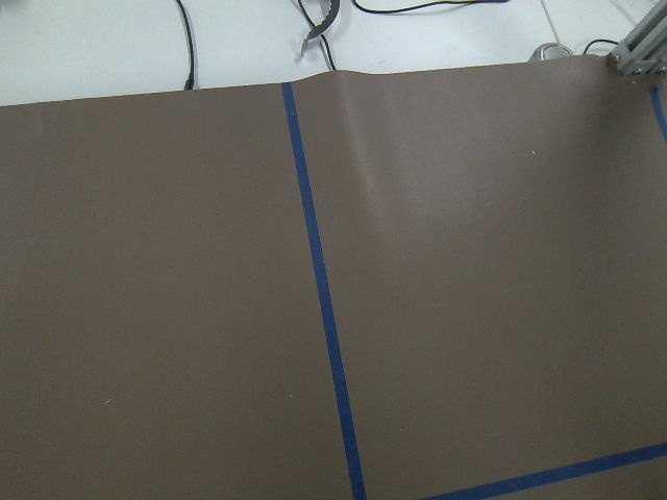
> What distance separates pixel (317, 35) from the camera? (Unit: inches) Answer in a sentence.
The camera is separated from pixel (317, 35) by 24.7 in.
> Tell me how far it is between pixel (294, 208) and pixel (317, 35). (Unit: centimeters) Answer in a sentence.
The distance from pixel (294, 208) to pixel (317, 35) is 30.1 cm.
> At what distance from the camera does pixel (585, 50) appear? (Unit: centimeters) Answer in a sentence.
Along the camera's viewing axis, pixel (585, 50) is 68.6 cm out.
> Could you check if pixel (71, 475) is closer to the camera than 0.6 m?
yes
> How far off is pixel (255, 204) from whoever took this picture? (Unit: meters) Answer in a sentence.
Along the camera's viewing axis, pixel (255, 204) is 0.444 m out.
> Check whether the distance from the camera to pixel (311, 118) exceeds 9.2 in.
yes
